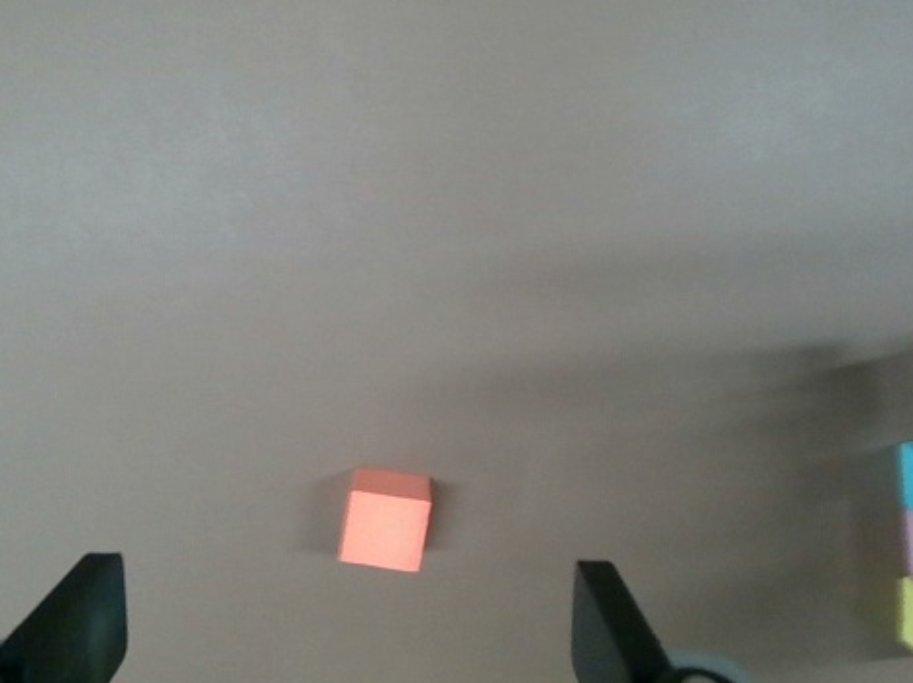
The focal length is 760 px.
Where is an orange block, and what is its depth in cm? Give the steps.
Location: (389, 501)
Opposite edges: (379, 565), (394, 472)
Apparent size = √((394 − 379)² + (565 − 472)²) = 94 px
Physical size ≈ 7.5 cm
Distance from the camera = focal length × physical size ÷ apparent size = 760 × 7.5 ÷ 94 = 60.6 cm
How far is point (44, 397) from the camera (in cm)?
64.2
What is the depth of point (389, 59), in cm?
60.5
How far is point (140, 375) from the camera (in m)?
0.639
